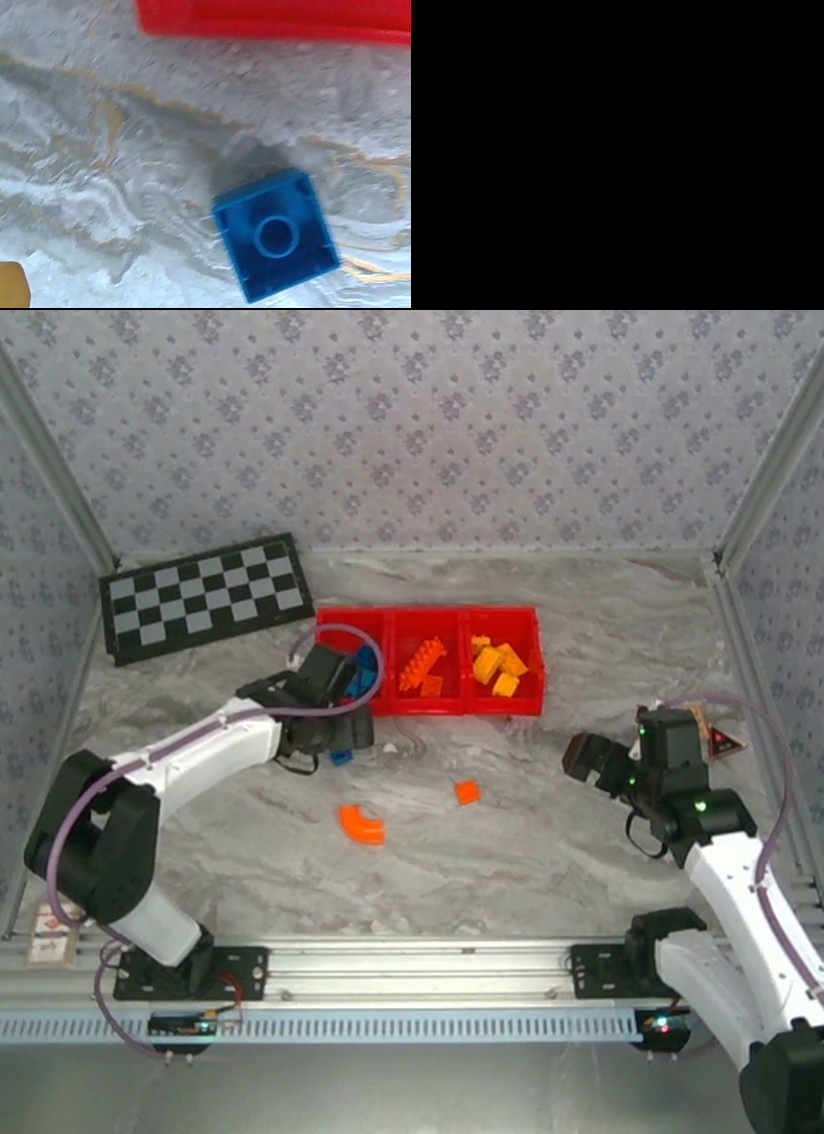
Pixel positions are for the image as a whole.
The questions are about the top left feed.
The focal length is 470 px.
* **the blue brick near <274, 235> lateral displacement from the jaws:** right 0.8 cm
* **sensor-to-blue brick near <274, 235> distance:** 14.7 cm
